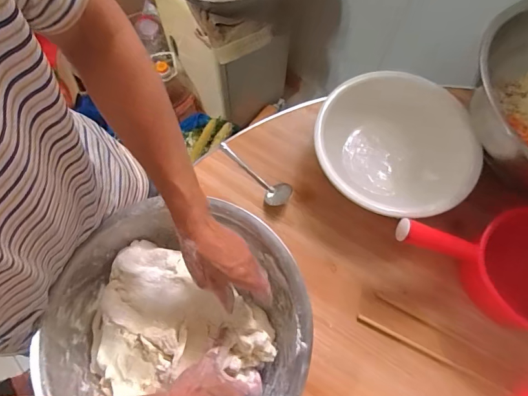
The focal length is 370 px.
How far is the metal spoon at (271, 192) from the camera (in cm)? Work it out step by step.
Edge pixels: (219, 148), (291, 196)
Physical size across the view ≈ 16.2 cm
Size in pixels = √((291 − 219)² + (196 − 148)²) = 87 px
Distance = focal length × physical size / size in pixels = 370 × 16.2 / 87 = 68.9 cm
